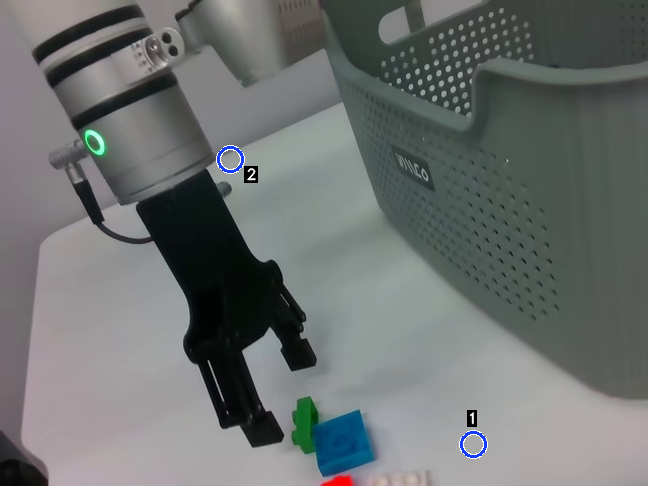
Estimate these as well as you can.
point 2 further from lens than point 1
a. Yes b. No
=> a.
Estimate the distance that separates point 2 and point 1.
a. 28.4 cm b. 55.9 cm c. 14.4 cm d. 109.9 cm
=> b.
